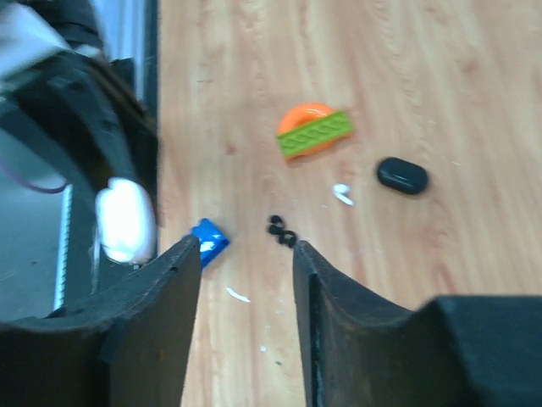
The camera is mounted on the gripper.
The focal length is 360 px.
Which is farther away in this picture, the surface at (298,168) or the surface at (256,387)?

The surface at (298,168) is further away.

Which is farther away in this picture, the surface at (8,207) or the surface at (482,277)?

The surface at (8,207) is further away.

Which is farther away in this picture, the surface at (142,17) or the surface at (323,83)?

The surface at (142,17) is further away.

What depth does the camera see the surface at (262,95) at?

That's 55.4 cm.

